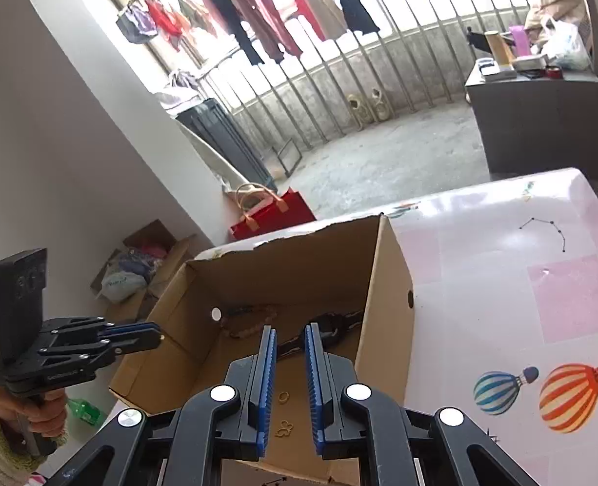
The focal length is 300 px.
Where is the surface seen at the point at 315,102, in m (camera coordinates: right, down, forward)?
(0.135, -1.121, 2.226)

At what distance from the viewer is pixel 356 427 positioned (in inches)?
2.74

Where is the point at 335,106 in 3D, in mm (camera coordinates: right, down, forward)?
(297, -1090, 2226)

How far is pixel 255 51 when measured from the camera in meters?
1.521

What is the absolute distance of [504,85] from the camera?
866mm

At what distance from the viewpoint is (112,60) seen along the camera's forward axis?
38.07 inches

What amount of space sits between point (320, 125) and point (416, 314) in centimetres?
229.3

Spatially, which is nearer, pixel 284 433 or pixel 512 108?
pixel 284 433

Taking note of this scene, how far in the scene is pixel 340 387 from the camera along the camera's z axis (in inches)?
3.39

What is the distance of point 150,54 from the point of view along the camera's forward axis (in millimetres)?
2094

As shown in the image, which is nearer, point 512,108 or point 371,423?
point 371,423

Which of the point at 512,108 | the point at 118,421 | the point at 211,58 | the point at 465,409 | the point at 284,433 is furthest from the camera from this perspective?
the point at 211,58

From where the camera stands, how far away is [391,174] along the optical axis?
151.2 centimetres

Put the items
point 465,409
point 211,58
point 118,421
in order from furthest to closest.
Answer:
1. point 211,58
2. point 465,409
3. point 118,421

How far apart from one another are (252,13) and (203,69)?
965 mm

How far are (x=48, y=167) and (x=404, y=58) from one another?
2392 mm

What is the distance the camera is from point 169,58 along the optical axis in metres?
2.154

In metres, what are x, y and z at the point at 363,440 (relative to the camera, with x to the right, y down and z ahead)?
(0.017, 0.051, 0.065)

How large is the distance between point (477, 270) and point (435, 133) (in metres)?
1.619

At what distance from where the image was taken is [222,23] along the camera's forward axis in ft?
4.598

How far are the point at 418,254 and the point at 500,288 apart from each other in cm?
12.2

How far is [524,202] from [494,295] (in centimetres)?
17.1
